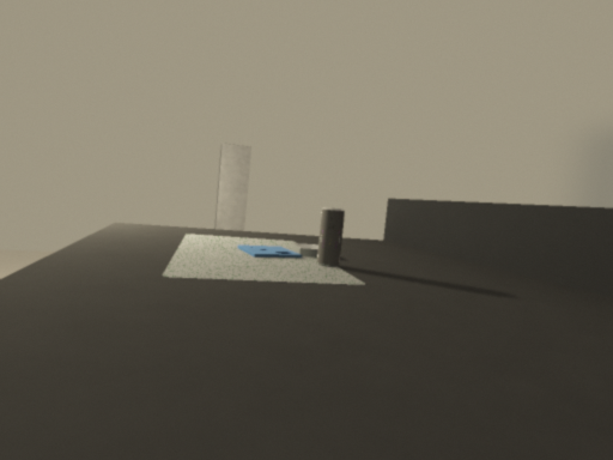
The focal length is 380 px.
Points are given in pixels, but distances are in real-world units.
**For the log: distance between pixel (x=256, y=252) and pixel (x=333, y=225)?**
about 20.5 centimeters

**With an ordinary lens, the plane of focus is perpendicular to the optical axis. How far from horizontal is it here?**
about 86 deg

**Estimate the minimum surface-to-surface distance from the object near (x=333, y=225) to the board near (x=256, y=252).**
about 6.5 centimeters

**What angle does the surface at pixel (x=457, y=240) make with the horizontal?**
about 90 deg

